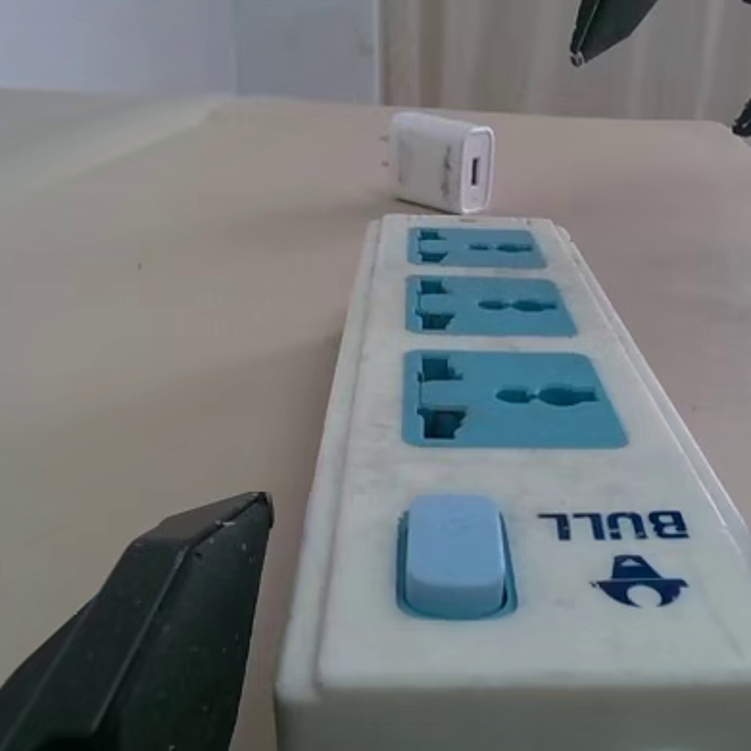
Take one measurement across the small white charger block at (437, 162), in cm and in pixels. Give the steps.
Real size ≈ 4.7 cm
Endpoints: (393, 155), (493, 172)
Apparent size = √((493 - 393)² + (172 - 155)²) = 101 px
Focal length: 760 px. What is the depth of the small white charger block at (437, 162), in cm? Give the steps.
Depth = focal length · real size / apparent size = 760 · 4.7 / 101 = 35.4 cm
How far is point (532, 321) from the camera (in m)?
0.150
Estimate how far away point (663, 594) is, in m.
0.082
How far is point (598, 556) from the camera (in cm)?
8.8
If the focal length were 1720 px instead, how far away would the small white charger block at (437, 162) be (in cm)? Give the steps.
Depth = focal length · real size / apparent size = 1720 · 4.7 / 101 = 80.0 cm
